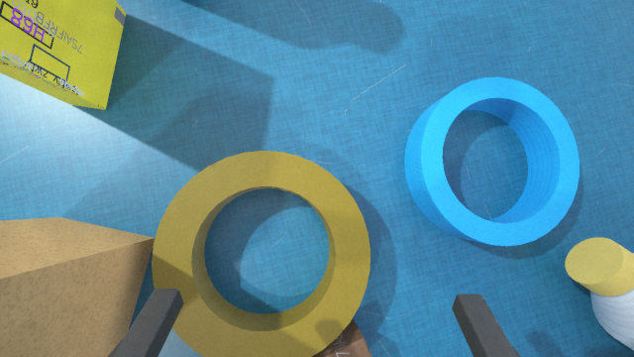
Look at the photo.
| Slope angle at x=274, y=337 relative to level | 0° |
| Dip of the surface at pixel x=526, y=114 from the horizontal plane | 90° |
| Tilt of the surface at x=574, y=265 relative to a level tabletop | 90° |
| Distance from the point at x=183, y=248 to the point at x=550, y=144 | 226 mm |
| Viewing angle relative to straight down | 8° |
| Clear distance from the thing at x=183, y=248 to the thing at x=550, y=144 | 41 mm |
